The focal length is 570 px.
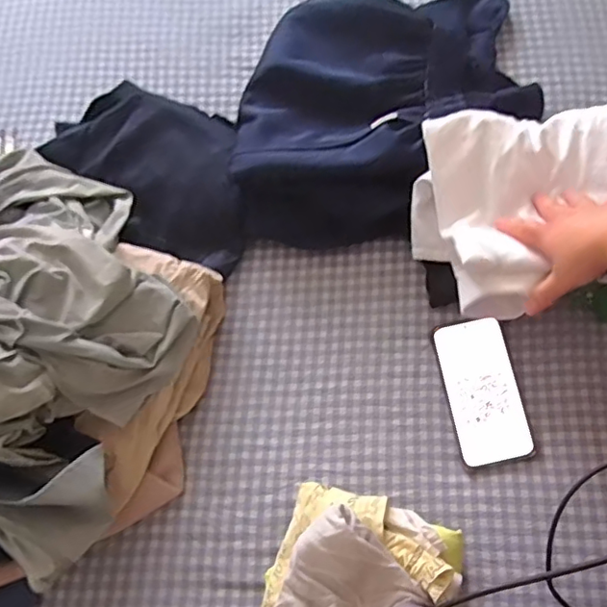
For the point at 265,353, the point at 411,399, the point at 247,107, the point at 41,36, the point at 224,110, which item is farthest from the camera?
the point at 41,36

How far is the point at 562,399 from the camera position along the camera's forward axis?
1.792 ft

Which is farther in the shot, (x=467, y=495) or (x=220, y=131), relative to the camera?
(x=220, y=131)

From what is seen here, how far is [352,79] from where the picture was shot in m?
0.720

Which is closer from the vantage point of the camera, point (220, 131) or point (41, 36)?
point (220, 131)

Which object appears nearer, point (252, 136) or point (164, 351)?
point (164, 351)

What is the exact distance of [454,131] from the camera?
1.952ft

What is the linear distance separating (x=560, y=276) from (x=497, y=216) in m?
0.126

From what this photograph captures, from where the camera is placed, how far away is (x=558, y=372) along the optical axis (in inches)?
22.10

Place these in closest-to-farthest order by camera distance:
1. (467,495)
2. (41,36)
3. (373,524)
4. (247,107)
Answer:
(373,524)
(467,495)
(247,107)
(41,36)

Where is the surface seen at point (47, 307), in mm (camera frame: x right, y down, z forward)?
(-220, 12, 574)

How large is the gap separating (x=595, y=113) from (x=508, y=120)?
3.48 inches

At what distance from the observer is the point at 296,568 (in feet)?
1.499

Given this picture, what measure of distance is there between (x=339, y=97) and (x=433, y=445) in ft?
1.381

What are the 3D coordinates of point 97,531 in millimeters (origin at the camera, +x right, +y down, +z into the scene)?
(-179, 207, 525)

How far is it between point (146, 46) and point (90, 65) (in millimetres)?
81

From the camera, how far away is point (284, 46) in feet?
2.483

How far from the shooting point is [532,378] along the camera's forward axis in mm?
568

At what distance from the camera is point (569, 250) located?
0.464 metres

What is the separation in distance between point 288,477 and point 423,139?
367mm

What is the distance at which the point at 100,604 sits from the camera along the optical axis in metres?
0.558

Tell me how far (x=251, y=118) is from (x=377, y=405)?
354 millimetres

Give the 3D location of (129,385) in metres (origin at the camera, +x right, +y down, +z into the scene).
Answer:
(-0.159, 0.083, 0.579)
